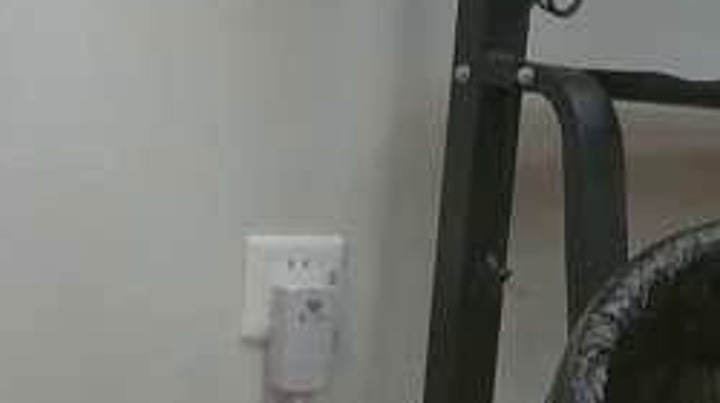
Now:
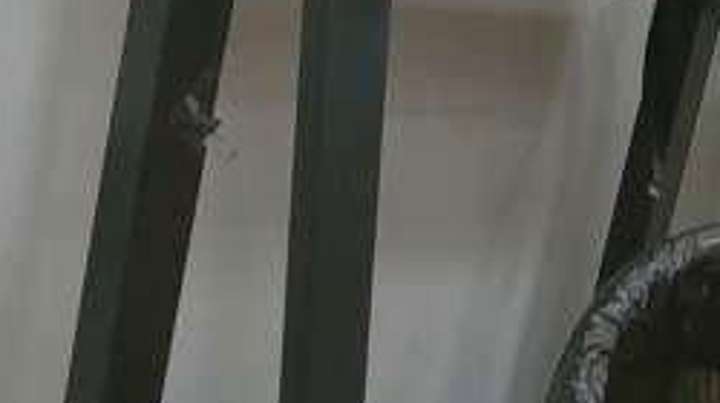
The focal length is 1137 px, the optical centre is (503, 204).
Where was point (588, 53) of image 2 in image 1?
out of view
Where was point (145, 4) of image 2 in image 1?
[453, 191]
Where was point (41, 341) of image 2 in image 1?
out of view
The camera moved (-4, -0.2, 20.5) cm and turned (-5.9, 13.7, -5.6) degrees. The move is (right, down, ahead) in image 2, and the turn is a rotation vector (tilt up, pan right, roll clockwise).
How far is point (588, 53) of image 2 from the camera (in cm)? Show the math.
In image 1: out of view, so can't triangulate
Depth ~ 108.5 cm
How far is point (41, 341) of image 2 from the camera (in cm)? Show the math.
In image 1: out of view, so can't triangulate
Depth ~ 75.2 cm
